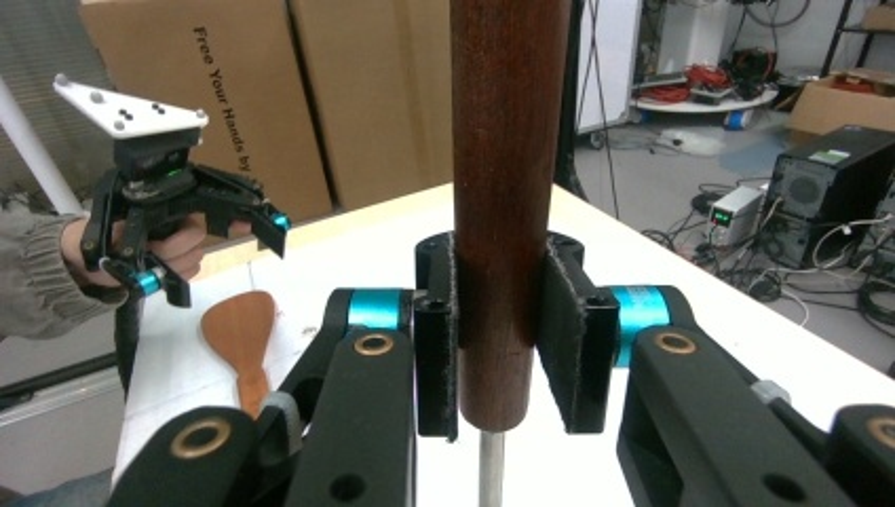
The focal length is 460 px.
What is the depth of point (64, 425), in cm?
123.3
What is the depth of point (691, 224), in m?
1.819
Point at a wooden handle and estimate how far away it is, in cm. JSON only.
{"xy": [507, 32], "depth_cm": 7.0}
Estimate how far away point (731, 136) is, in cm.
252.5
